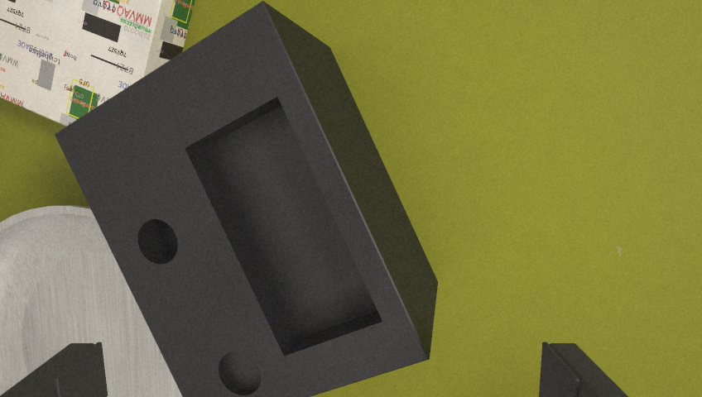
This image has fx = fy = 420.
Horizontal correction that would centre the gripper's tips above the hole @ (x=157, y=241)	72 millimetres
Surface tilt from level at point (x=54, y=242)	23 degrees
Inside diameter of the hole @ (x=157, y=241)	16 millimetres
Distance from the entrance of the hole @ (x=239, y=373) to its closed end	4 millimetres
